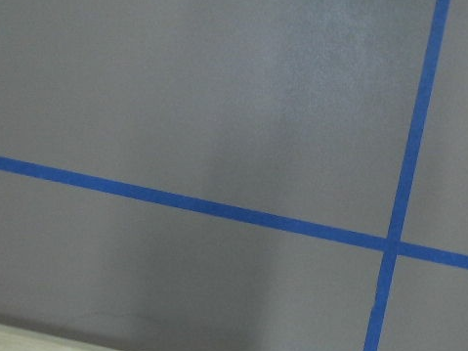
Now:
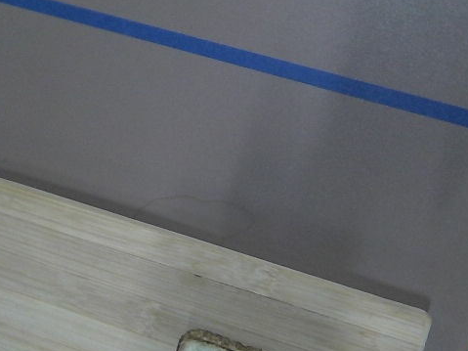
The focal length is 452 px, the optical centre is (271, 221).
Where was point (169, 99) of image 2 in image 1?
[83, 230]
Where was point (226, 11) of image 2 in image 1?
[127, 155]
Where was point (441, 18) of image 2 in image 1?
[300, 154]
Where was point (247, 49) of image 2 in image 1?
[147, 185]
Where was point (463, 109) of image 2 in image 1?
[323, 225]
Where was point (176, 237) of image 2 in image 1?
out of view
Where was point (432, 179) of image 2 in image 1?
[305, 282]
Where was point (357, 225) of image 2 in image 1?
[248, 325]
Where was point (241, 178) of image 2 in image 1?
[150, 293]
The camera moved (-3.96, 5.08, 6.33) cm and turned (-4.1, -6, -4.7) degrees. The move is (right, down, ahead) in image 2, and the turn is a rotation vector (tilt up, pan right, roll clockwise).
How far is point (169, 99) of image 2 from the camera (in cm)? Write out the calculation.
In image 1: (83, 230)
Lens distortion: small
With the camera's turn undone = (83, 230) rotated by (4.1, 6, 4.7) degrees = (137, 185)
Disparity in y = 185 - 99 = 86 px
Pixels from centre = 185 - 221 = -36 px
Depth = (focal length * move down - pixels from centre * move ahead) / disparity = (452 * 5.08 - (-36) * 6.33) / 86 = (2296.16 - (-227.88)) / 86 = 2524.04 / 86 = 29.3 cm
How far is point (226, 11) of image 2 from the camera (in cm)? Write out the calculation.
In image 1: (127, 155)
Lens distortion: small
With the camera's turn undone = (127, 155) rotated by (4.1, 6, 4.7) degrees = (183, 114)
Disparity in y = 114 - 11 = 103 px
Pixels from centre = 114 - 221 = -107 px
Depth = (focal length * move down - pixels from centre * move ahead) / disparity = (452 * 5.08 - (-107) * 6.33) / 103 = (2296.16 - (-677.31)) / 103 = 2973.47 / 103 = 28.9 cm
